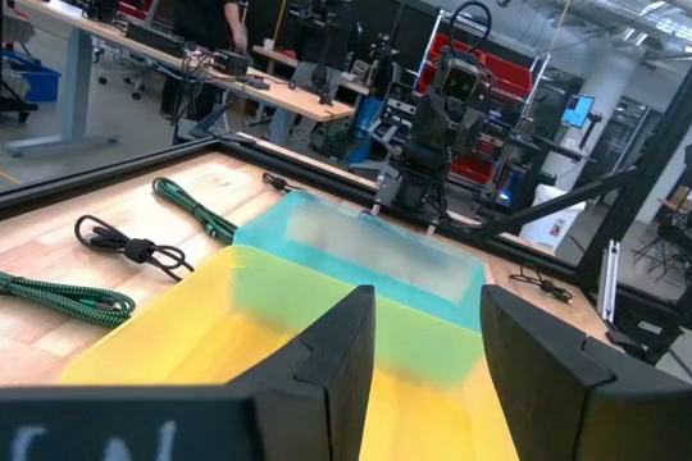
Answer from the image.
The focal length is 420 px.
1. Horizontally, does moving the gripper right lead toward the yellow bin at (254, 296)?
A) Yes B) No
B
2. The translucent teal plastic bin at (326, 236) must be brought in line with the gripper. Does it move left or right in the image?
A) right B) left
A
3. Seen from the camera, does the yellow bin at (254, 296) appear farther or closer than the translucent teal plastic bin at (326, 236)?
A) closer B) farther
A
